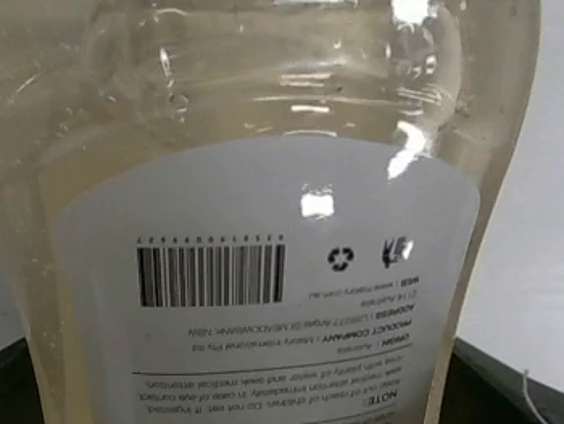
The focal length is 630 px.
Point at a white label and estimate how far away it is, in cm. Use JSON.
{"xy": [261, 282], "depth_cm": 9.4}
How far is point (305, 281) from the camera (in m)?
0.095
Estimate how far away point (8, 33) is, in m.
0.114
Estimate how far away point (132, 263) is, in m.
0.092
